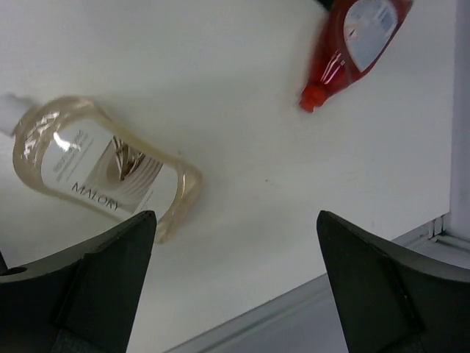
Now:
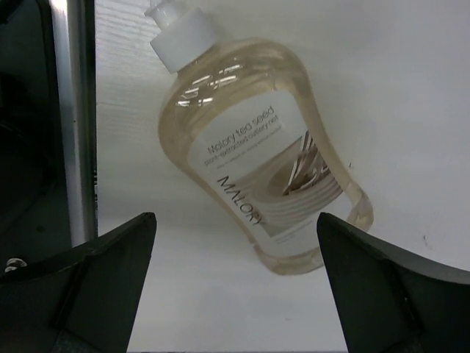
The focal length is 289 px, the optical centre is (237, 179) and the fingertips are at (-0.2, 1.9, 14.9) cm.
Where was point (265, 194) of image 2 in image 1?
[108, 184]
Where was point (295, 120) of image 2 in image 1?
[101, 132]
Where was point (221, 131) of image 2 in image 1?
[55, 156]
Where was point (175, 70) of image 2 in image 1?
[11, 133]
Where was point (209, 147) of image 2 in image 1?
[53, 168]
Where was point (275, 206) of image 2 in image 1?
[120, 190]
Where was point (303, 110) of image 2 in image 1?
[104, 124]
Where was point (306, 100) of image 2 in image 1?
[102, 118]
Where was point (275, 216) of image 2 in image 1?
[125, 197]
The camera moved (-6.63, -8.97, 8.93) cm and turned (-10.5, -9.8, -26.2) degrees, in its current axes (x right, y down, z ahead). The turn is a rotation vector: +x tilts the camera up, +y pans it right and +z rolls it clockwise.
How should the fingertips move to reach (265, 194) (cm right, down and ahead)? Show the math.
Same point in image 1: (108, 184)
Lens distortion: small
Corrected for the turn = (108, 184) rotated by (10.5, 9.8, 26.2) degrees = (182, 88)
Parallax in y = 88 - 194 = -106 px
Pixels from centre = 88 - 179 = -91 px
Depth = (focal length * move down - pixels from centre * move ahead) / parallax = (289 * (-8.97) - (-91) * 8.93) / (-106) = (-2592.33 - (-812.63)) / (-106) = -1779.7 / (-106) = 16.8 cm
Right of the camera = (x - centre x) * depth / focal length = (265 - 237) * 16.8 / 289 = 1.6 cm
Down from the camera = (y - centre y) * depth / focal length = (194 - 179) * 16.8 / 289 = 0.9 cm
Offset = (right, down, depth) - fingertips = (1.6, 0.9, 16.8) - (-0.2, 1.9, 14.9) = (1.8, -1.0, 1.9) cm
Between the fingers? no
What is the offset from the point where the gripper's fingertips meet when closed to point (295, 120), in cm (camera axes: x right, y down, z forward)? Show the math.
Same point in image 1: (101, 132)
Lens distortion: small
Corrected for the turn = (101, 132) rotated by (10.5, 9.8, 26.2) degrees = (195, 35)
Parallax in x = 195 - 295 = -100 px
Pixels from centre = 195 - 237 = -42 px
Depth = (focal length * move right - pixels from centre * move ahead) / parallax = (289 * (-6.63) - (-42) * 8.93) / (-100) = (-1916.07 - (-375.06)) / (-100) = -1541.01 / (-100) = 15.4 cm
Right of the camera = (x - centre x) * depth / focal length = (295 - 237) * 15.4 / 289 = 3.1 cm
Down from the camera = (y - centre y) * depth / focal length = (120 - 179) * 15.4 / 289 = -3.1 cm
Offset = (right, down, depth) - fingertips = (3.1, -3.1, 15.4) - (-0.2, 1.9, 14.9) = (3.3, -5.0, 0.5) cm
Between the fingers? no
